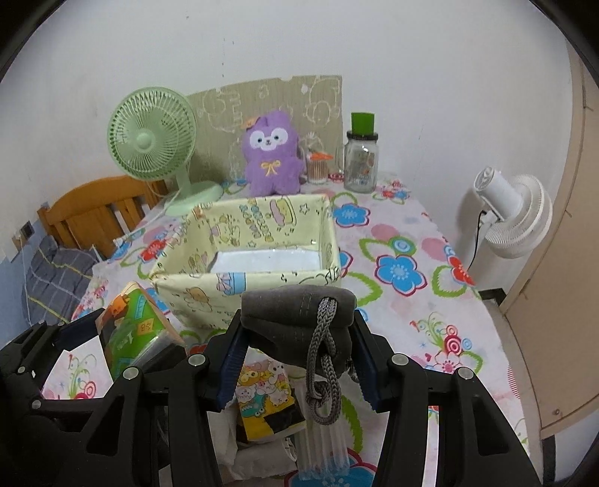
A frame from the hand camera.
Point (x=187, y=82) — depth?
The depth is 440 mm.
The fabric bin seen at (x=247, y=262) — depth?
The depth is 346 mm.
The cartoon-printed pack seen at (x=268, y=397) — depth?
The depth is 171 mm.
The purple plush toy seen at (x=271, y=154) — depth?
The depth is 484 mm.
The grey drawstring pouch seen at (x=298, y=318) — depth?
The depth is 92 mm.
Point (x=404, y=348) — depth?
The depth is 227 mm.
